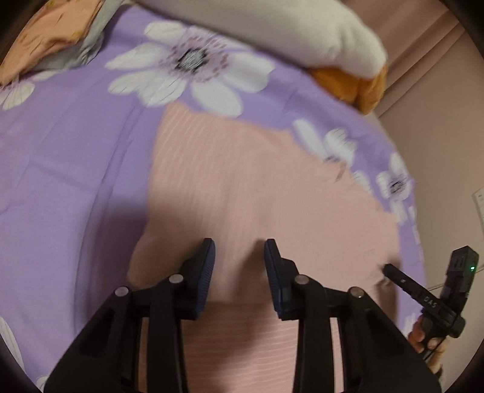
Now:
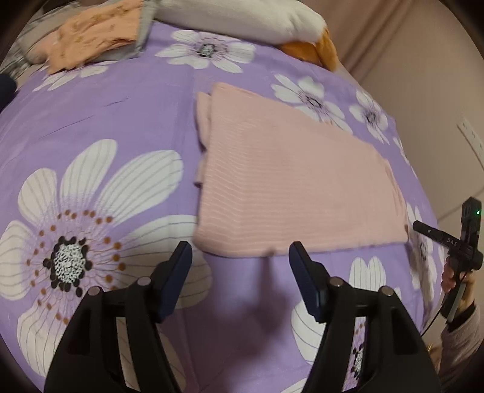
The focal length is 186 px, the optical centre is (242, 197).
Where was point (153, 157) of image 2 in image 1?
out of view
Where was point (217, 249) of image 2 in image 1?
out of view
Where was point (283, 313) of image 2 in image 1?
out of view
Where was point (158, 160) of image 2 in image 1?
out of view
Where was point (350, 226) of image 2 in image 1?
out of view
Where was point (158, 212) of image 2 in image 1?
out of view
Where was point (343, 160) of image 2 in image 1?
hidden
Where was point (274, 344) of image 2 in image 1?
out of view
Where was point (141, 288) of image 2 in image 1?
on the gripper
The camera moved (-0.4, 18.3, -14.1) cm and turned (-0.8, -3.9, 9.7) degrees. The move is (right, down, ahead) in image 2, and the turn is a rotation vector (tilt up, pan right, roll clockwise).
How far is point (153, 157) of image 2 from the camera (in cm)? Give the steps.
Same point in image 1: out of view, so can't triangulate
Estimated depth ≈ 17.0 cm
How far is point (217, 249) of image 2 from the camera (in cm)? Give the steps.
Same point in image 1: out of view, so can't triangulate
Estimated depth ≈ 14.3 cm
